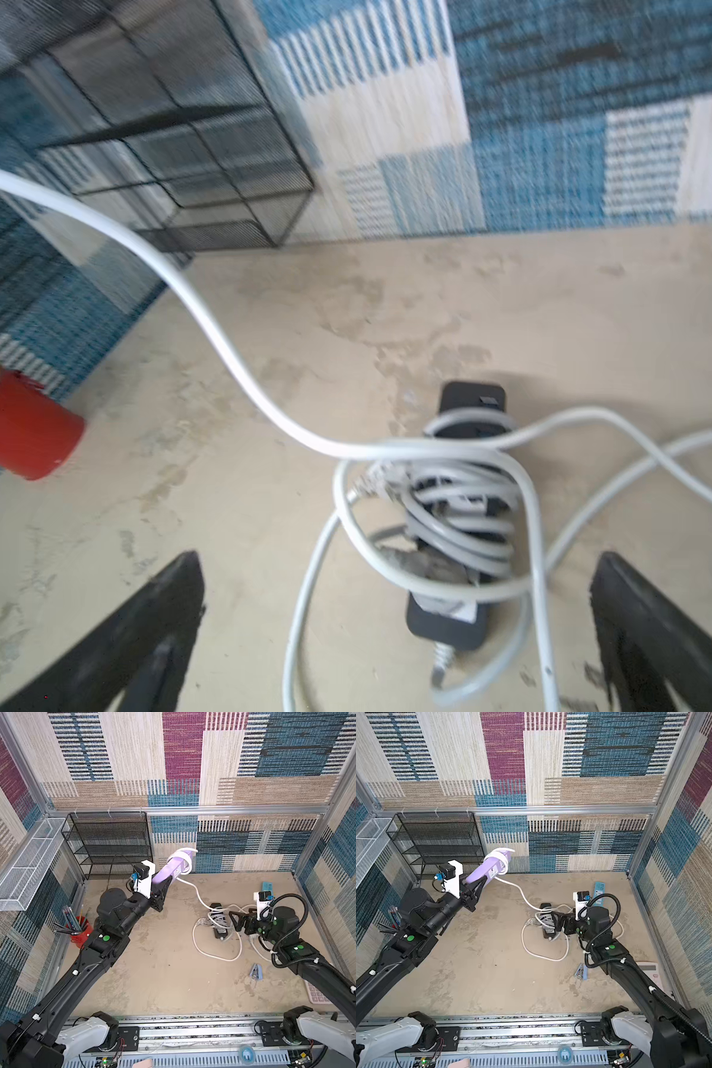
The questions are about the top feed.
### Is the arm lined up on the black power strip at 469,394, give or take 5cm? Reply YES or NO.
NO

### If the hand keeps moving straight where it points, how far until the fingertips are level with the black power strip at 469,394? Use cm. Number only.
19.7

